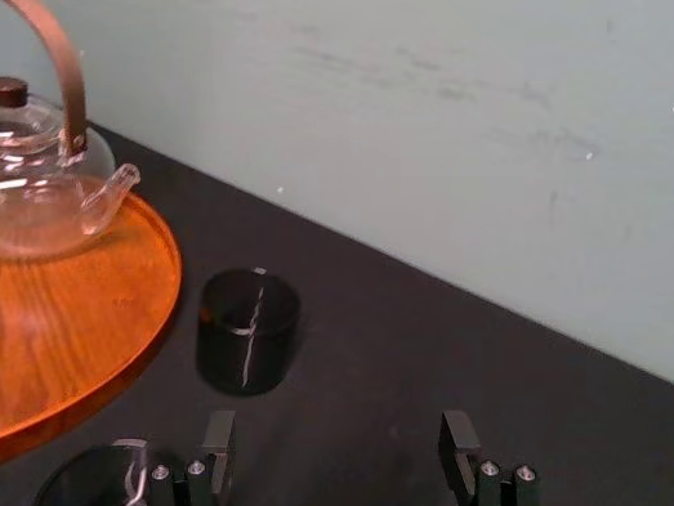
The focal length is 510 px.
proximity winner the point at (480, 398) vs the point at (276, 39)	point at (480, 398)
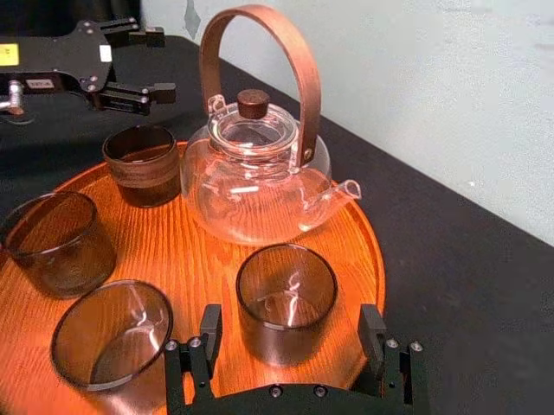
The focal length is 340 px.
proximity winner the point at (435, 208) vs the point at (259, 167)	point at (259, 167)
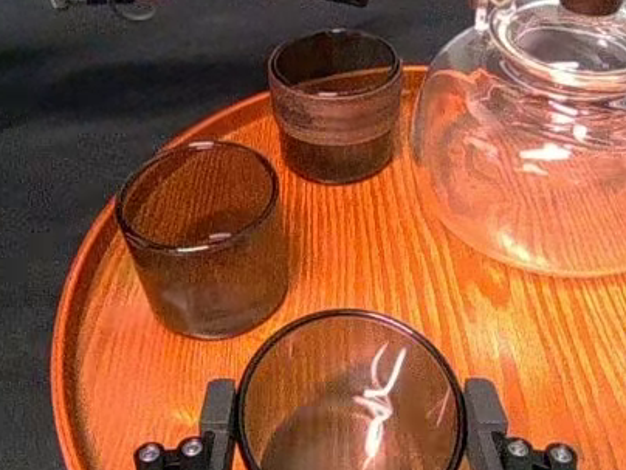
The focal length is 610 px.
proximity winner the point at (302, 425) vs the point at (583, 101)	point at (302, 425)
